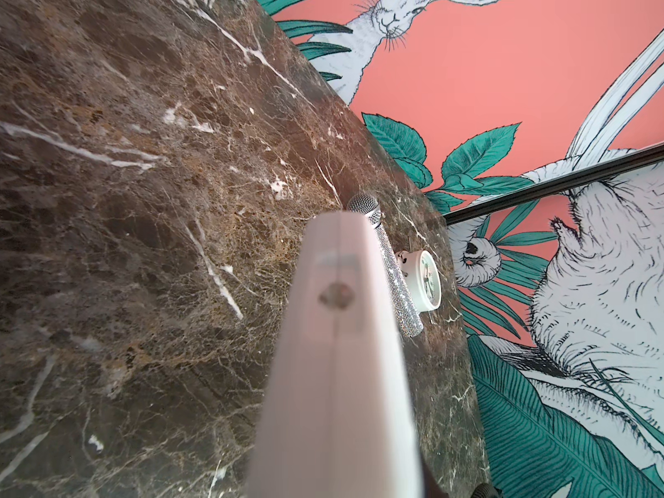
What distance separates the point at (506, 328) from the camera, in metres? about 0.794 m
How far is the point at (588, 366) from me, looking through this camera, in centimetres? about 66.2 cm
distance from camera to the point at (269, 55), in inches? about 14.3 in
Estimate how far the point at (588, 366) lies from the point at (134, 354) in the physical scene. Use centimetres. about 91.8 cm
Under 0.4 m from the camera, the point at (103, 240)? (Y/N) Y
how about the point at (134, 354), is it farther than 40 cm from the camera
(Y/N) N
